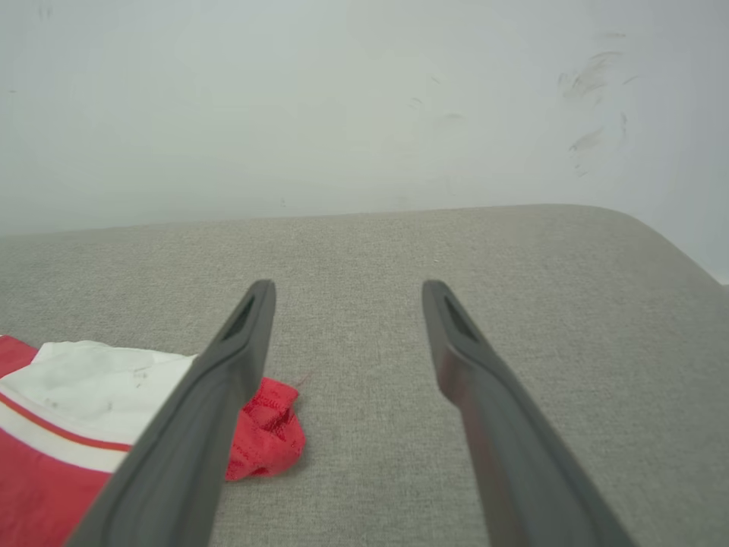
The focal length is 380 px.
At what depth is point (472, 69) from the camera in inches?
19.91

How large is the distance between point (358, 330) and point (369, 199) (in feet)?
1.21

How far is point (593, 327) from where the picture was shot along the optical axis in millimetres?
290

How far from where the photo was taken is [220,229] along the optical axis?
444 mm

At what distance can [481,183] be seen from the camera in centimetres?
60.3

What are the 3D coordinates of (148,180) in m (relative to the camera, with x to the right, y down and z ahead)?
(-0.354, -0.153, 0.585)

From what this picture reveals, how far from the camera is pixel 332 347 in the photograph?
10.78 inches

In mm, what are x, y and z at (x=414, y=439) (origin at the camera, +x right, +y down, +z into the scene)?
(30, 98, 221)

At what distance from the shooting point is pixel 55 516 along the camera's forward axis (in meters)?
0.17

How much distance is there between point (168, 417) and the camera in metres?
0.07

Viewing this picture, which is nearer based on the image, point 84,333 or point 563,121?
point 84,333

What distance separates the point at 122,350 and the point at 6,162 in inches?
22.58

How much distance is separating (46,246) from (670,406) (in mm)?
630

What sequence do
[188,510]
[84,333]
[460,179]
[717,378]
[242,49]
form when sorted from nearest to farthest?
1. [188,510]
2. [717,378]
3. [84,333]
4. [242,49]
5. [460,179]

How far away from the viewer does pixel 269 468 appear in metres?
0.20

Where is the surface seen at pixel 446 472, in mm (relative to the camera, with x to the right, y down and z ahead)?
(45, 110, 207)

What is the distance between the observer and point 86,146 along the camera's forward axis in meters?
0.55

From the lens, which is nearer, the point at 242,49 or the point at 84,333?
the point at 84,333

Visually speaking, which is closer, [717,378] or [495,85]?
[717,378]

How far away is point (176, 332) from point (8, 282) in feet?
0.78

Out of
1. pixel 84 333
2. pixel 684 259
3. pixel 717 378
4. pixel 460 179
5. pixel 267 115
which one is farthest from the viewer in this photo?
pixel 460 179

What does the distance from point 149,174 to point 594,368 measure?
2.101 ft

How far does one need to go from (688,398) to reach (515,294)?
0.13 meters
